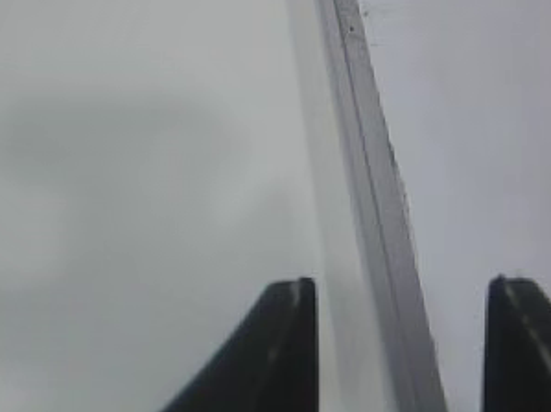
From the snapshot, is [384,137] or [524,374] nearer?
[524,374]

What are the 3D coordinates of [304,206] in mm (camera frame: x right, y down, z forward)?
(12, 0, 382)

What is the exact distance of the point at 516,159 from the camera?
383 millimetres

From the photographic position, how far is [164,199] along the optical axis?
39.1 cm

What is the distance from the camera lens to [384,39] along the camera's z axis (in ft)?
1.395

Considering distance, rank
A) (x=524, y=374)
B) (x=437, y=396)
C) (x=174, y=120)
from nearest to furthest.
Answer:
1. (x=524, y=374)
2. (x=437, y=396)
3. (x=174, y=120)

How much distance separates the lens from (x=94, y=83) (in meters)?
0.427

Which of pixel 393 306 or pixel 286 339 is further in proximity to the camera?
pixel 393 306

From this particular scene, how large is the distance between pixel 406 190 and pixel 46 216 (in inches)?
5.86

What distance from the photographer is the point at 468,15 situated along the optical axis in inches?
16.86

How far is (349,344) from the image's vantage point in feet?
1.147

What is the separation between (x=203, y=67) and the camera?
1.399 ft

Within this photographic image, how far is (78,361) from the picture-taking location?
1.173ft

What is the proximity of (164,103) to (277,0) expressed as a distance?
7.9 centimetres

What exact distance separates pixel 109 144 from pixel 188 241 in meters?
0.063

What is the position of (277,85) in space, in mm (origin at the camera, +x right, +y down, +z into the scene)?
(1, -55, 417)

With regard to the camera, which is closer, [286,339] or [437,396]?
[286,339]

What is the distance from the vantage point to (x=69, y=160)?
406mm

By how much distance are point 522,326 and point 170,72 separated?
0.344 meters

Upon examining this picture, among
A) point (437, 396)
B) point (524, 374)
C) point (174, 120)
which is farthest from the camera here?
point (174, 120)

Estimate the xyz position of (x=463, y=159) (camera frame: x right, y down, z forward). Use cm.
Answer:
(8.1, -2.0, 38.6)

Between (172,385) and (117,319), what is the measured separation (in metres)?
0.036

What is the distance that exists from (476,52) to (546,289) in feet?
0.407
